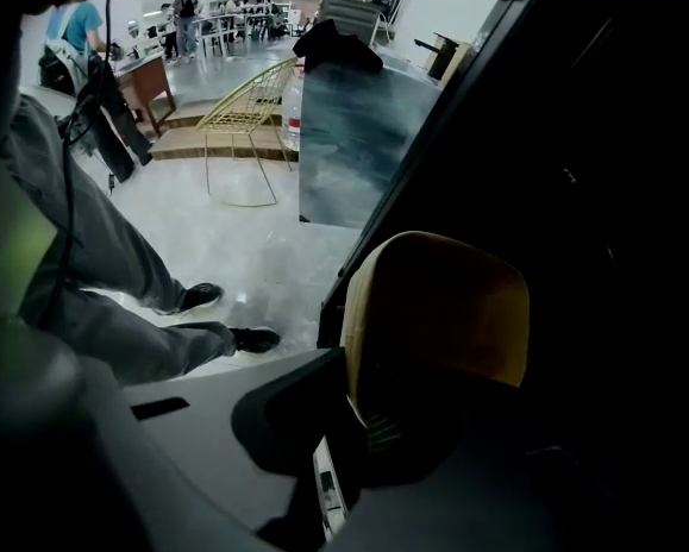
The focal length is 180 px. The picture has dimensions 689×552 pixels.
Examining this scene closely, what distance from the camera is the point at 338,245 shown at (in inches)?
39.68

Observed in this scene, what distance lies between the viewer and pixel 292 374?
7.7 cm

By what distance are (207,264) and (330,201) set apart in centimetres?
72.6

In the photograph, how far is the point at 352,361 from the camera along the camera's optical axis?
9.9 cm

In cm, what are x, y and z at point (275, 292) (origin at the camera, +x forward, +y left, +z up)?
(87.4, 34.5, -8.2)

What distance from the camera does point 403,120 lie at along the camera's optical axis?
1.464 ft

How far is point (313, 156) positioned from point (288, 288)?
24.18 inches

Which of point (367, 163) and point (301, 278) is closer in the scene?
point (367, 163)

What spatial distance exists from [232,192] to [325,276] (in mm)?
814

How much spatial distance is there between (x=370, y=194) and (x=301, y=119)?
1.439 ft

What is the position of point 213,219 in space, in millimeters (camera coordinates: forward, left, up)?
(908, 774, 324)

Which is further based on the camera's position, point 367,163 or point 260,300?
point 260,300

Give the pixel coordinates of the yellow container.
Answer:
(442,309)

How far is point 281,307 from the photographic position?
861mm

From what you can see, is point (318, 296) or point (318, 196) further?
point (318, 296)

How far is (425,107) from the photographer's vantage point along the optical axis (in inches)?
15.44

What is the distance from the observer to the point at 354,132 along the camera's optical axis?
19.84 inches

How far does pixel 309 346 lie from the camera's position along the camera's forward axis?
33.16 inches
